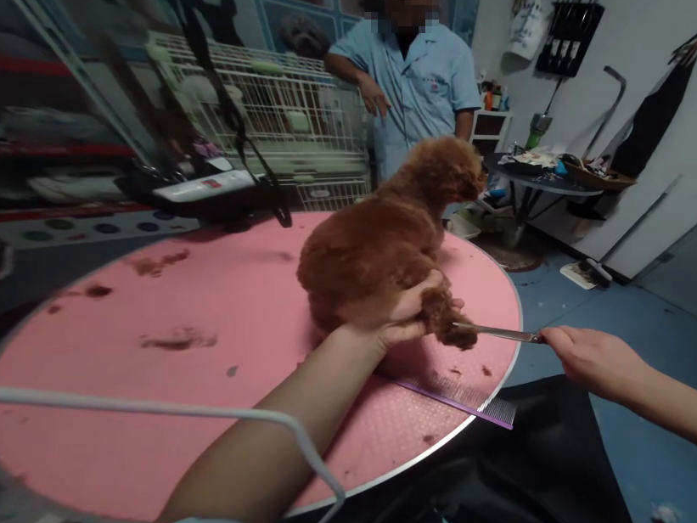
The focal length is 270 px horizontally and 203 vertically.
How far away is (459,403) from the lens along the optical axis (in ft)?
1.085

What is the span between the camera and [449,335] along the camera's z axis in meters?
0.251

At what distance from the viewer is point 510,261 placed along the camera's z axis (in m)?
1.577

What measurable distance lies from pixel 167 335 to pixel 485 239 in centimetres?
179.5

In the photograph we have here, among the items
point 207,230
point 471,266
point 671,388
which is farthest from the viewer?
point 207,230

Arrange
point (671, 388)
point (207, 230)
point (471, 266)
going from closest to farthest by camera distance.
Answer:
point (671, 388)
point (471, 266)
point (207, 230)

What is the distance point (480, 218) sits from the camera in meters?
1.913

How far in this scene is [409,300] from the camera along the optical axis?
0.285 m

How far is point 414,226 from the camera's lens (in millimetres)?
390

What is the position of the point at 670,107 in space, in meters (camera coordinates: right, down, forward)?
(1.407, -0.991, 0.824)

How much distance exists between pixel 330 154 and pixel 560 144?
124.2 cm

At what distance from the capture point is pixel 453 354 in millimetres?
393

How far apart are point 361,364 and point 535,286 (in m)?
1.526

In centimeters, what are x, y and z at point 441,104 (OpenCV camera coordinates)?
(37.0, -87.7, 113.8)

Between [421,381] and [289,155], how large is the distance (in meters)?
1.489

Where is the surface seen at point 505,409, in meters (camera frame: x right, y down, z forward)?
(0.191, 0.264, 0.298)

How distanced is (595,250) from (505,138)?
1.274 metres

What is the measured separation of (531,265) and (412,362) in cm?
156.4

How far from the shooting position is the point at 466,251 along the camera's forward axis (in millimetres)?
608

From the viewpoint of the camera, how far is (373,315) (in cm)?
27.6

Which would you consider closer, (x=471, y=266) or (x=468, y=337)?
(x=468, y=337)

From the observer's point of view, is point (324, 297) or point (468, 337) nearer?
point (468, 337)
